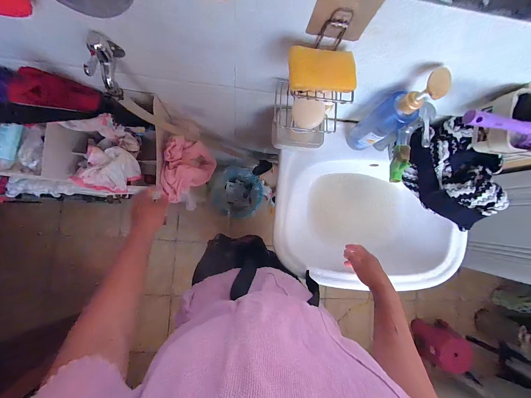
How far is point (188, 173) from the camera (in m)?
0.637
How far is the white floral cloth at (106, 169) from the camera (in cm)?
58.8
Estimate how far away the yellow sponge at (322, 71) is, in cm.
33.9
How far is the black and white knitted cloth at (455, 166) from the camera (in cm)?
60.8
